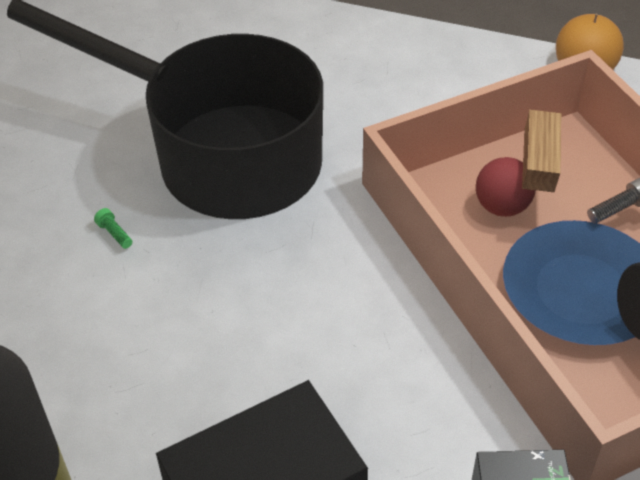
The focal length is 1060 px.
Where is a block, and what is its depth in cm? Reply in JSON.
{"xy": [542, 151], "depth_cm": 96.3}
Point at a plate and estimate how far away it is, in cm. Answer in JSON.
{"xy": [571, 280], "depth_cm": 95.9}
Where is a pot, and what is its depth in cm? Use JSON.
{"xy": [221, 113], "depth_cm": 112.1}
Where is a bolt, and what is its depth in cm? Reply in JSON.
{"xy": [616, 203], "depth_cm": 98.2}
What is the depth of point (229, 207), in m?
1.011
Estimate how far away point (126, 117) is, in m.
1.125
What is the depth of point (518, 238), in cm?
99.9
